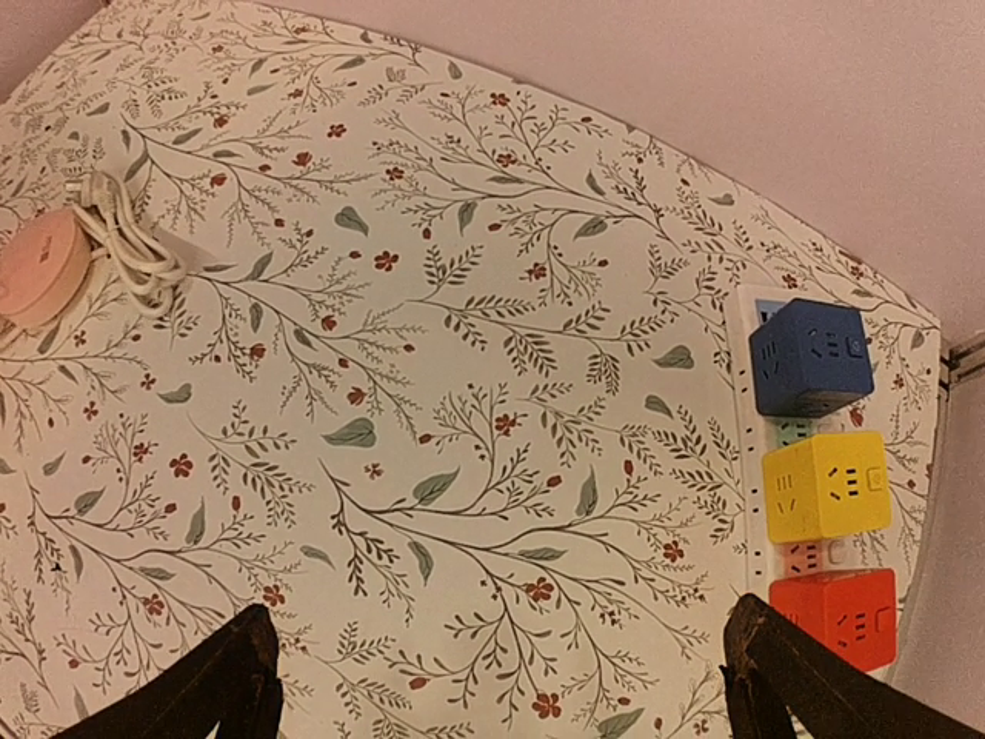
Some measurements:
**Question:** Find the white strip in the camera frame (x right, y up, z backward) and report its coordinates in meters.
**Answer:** (0.186, 0.041, -0.344)

